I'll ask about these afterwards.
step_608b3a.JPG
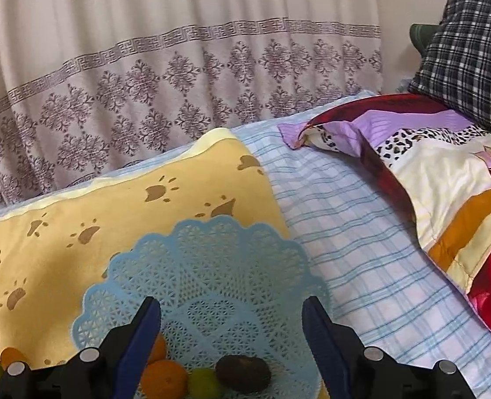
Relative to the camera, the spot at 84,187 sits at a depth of 49.7 centimetres.
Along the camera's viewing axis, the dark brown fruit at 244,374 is 15.6 centimetres out.
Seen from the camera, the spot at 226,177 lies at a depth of 41.7 centimetres.
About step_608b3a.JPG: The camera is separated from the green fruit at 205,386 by 15.7 centimetres.
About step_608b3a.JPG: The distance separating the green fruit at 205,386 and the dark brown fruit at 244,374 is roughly 3.2 centimetres.
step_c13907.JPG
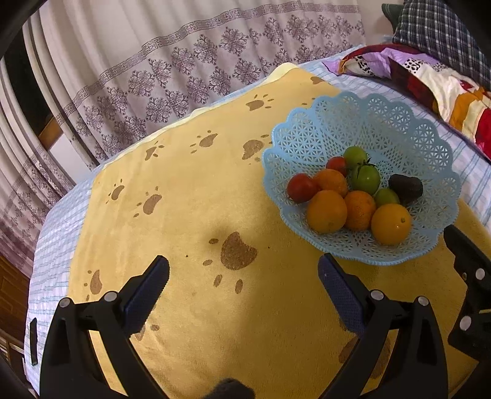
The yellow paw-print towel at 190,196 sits 26.8 centimetres from the camera.
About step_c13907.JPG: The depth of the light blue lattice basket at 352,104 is 19.3 centimetres.
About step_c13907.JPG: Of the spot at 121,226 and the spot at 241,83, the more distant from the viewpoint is the spot at 241,83.
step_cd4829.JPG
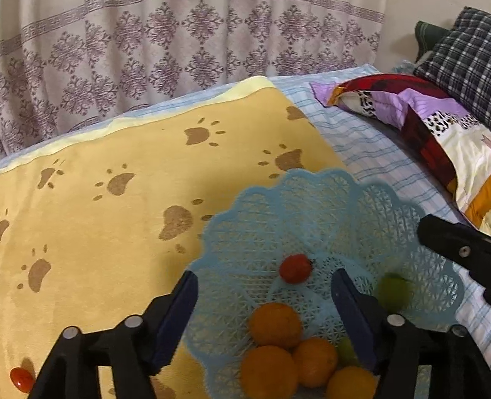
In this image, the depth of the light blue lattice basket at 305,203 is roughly 20.5 centimetres.
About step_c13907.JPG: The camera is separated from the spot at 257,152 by 27.0 centimetres.
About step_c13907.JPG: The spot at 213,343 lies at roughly 13.6 centimetres from the camera.
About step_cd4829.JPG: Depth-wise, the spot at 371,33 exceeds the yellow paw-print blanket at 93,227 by 47.7 centimetres.
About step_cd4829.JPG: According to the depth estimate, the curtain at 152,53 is 54.1 centimetres from the camera.
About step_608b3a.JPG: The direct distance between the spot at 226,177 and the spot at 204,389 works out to 31.1 centimetres.
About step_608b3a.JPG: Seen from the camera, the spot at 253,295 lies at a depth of 23.4 centimetres.
